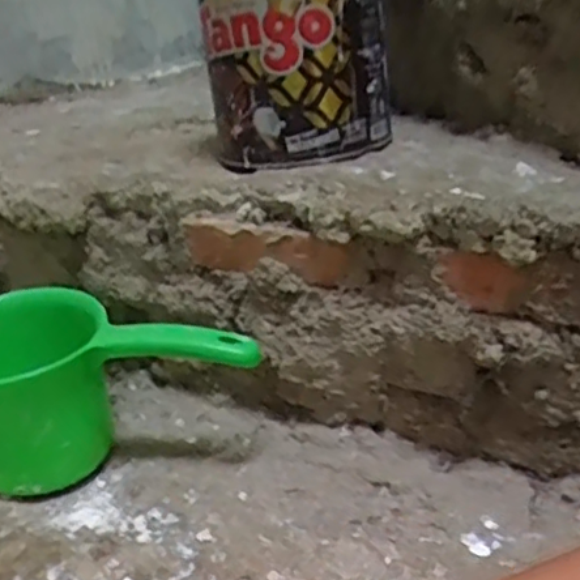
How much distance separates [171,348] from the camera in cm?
53.0

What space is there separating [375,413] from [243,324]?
0.12 metres

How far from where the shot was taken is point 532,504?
1.741 ft

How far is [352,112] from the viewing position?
22.63 inches

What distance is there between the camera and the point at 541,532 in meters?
0.51

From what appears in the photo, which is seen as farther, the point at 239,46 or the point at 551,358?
the point at 239,46

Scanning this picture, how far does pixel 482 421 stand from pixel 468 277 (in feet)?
0.36

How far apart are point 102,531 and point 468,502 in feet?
0.87

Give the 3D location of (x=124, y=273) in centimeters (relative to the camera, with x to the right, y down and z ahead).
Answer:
(-13.5, -1.3, 60.5)

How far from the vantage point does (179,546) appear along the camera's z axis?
521 millimetres

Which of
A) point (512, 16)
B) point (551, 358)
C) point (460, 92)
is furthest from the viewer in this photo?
point (460, 92)

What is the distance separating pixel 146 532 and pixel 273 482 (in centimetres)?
10.2

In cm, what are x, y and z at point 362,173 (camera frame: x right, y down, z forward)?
(5.3, -8.6, 56.3)

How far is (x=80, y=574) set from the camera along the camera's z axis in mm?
502

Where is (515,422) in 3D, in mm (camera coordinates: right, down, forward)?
(155, 92, 526)

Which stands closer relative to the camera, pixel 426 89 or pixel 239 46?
pixel 239 46

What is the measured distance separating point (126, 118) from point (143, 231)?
273 mm

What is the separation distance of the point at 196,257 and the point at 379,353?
15.9 cm

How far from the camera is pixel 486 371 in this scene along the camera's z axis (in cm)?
50.8

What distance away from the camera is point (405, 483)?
0.56 metres

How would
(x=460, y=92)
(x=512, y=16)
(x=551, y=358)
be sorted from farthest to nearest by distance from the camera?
(x=460, y=92), (x=512, y=16), (x=551, y=358)

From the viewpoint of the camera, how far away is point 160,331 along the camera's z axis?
0.54 m

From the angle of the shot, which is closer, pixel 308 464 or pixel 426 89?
pixel 308 464
